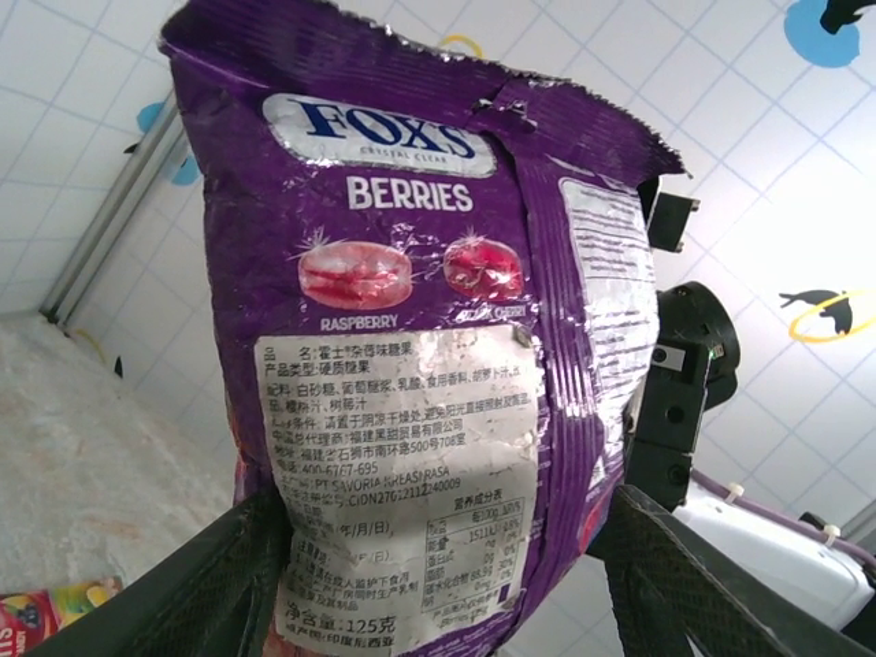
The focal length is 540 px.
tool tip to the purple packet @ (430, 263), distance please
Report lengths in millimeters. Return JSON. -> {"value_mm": 45}
